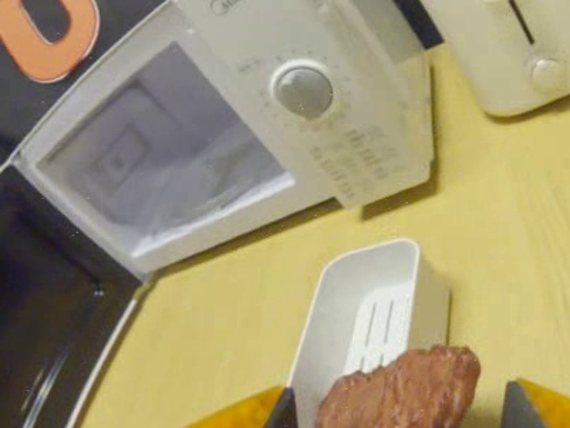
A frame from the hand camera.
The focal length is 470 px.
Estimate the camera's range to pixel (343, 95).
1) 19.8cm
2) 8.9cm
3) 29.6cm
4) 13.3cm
3
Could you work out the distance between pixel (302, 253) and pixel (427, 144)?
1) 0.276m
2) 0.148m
2
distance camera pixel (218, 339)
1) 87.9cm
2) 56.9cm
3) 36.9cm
3
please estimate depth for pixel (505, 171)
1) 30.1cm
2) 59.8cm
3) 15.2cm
1
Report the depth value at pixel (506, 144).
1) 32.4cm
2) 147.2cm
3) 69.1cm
1
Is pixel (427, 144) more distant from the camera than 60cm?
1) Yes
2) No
2
